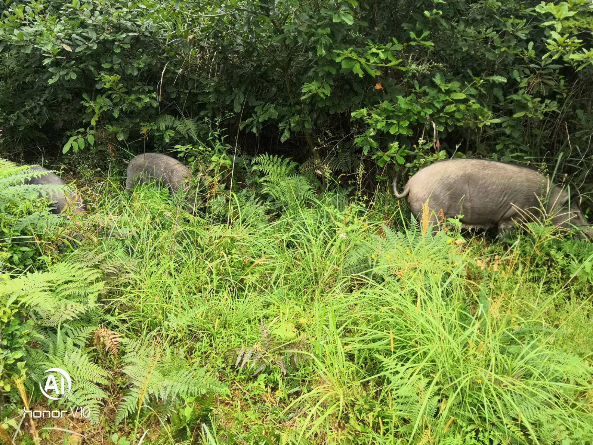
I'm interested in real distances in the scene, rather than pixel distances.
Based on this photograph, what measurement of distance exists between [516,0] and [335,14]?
1.85m

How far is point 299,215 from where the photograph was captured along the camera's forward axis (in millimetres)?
3754

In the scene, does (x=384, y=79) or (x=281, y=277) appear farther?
(x=384, y=79)

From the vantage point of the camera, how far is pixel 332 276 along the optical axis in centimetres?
307

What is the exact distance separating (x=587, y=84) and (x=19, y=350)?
5099 mm

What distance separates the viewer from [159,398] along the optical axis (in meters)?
2.27

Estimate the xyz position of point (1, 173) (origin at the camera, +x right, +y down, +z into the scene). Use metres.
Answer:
(-2.26, -0.38, 3.10)

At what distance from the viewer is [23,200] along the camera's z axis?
3221 mm

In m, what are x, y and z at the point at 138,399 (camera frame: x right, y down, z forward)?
(-0.85, 0.96, 2.19)

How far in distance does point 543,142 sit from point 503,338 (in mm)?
2503

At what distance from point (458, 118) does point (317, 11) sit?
160 cm

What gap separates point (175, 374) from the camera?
2.27 m

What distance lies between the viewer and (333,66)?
3.71m

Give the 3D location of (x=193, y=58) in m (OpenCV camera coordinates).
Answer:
(-1.15, -1.82, 4.52)

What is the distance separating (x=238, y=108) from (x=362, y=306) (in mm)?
2612

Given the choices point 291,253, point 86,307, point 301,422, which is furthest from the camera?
point 291,253

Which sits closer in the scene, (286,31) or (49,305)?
(49,305)

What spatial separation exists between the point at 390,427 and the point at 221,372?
3.44 feet

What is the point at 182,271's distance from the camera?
124 inches

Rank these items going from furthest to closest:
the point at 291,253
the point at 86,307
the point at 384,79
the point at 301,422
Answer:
the point at 384,79 > the point at 291,253 > the point at 86,307 > the point at 301,422

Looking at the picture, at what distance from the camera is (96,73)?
15.1 ft

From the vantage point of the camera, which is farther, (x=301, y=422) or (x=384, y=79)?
(x=384, y=79)

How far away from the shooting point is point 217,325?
2.63m
